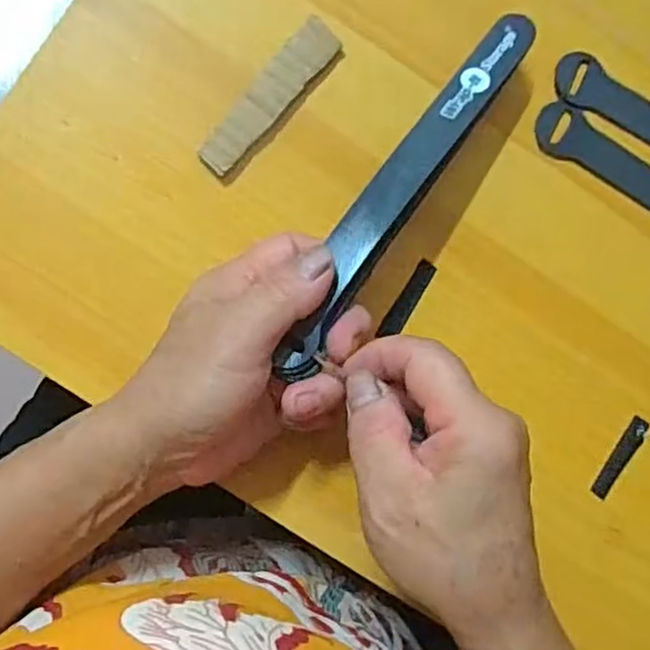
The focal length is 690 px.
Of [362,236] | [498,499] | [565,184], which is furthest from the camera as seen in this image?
[565,184]

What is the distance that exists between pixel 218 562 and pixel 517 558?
0.17 m

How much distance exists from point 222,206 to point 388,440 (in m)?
0.14

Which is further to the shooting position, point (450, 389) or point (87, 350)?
point (87, 350)

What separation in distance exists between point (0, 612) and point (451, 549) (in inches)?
7.31

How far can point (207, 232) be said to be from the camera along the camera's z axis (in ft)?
1.05

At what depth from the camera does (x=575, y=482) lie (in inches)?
13.99

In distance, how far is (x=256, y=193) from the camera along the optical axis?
1.067ft

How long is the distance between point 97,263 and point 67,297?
0.02 m

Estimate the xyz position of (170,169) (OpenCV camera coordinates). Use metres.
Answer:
(-0.074, -0.073, 0.319)

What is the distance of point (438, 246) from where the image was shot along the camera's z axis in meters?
0.34

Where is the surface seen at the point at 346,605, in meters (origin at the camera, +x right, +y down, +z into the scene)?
(0.009, 0.130, 0.321)

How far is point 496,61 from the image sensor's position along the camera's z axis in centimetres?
31.7

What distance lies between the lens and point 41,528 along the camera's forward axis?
26.8 cm

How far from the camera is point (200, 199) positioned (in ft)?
1.05

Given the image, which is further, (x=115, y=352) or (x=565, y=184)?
(x=565, y=184)

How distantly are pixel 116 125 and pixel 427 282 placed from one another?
0.17 m

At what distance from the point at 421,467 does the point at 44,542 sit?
0.504 ft

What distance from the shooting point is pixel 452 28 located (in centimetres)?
35.1

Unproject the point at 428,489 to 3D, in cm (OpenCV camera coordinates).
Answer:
(3.5, 5.7, 24.4)

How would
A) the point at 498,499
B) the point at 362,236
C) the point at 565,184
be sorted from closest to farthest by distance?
the point at 498,499, the point at 362,236, the point at 565,184

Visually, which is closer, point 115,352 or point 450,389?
point 450,389

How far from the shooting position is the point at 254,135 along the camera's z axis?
1.052 feet
